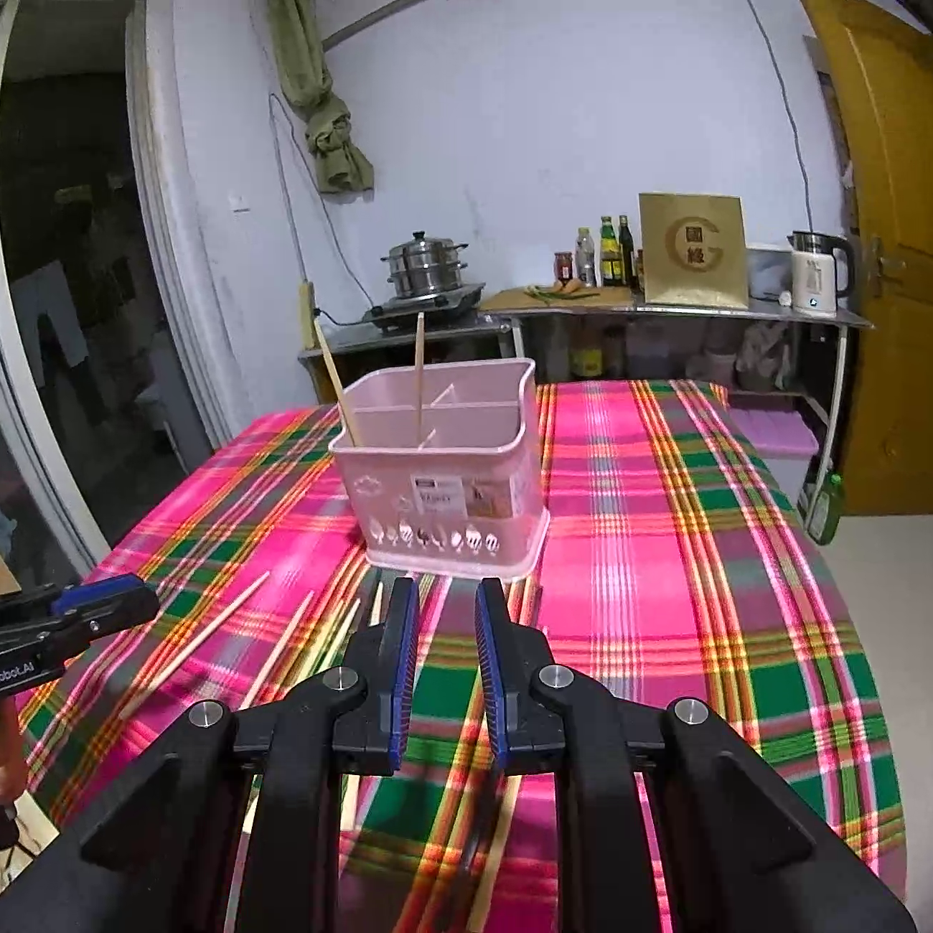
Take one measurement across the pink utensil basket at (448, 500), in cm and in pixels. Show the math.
Real size ≈ 17.1 cm
Edge pixels: (429, 365), (447, 574)
Size in pixels = √((447 − 429)² + (574 − 365)²) = 210 px
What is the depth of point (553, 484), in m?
0.424
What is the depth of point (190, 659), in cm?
29.8
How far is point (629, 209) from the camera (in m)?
1.228
